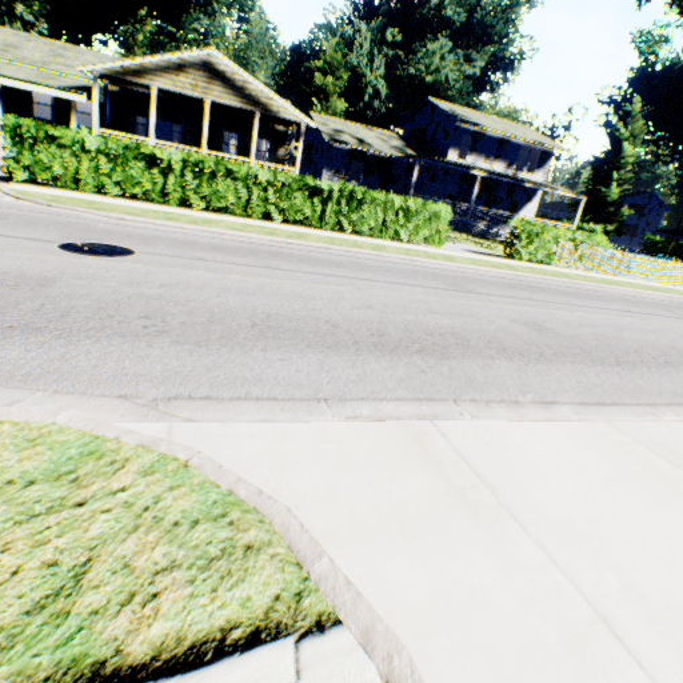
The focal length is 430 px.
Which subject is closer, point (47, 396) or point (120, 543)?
point (120, 543)

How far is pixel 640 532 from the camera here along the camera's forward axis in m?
2.85

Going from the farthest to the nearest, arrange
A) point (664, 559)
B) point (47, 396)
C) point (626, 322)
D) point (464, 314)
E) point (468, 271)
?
point (468, 271), point (626, 322), point (464, 314), point (47, 396), point (664, 559)

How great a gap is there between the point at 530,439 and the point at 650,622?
170 centimetres

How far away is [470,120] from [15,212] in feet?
108

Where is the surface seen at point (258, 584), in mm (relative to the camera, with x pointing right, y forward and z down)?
(-373, 2000, 1095)

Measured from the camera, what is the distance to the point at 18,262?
5.98 m

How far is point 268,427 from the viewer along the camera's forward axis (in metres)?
3.31

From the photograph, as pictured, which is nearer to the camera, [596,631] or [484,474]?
[596,631]

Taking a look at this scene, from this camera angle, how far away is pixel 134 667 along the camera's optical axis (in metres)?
1.62

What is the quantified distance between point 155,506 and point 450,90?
167 feet

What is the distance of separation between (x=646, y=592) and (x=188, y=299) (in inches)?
213

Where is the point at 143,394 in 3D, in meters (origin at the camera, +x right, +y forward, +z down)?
(-1.56, 3.44, 0.40)

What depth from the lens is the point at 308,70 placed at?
51.5 m

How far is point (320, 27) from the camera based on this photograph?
1868 inches

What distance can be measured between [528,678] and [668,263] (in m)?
25.5

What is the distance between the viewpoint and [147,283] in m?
6.12

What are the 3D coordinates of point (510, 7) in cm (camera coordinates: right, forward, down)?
(1915, 4597, -3792)

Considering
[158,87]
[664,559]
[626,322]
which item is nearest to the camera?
[664,559]

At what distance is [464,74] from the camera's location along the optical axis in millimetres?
43224

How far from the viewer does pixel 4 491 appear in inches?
88.2

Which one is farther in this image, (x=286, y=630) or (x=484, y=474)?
(x=484, y=474)

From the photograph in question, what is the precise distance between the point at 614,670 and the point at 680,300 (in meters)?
19.6
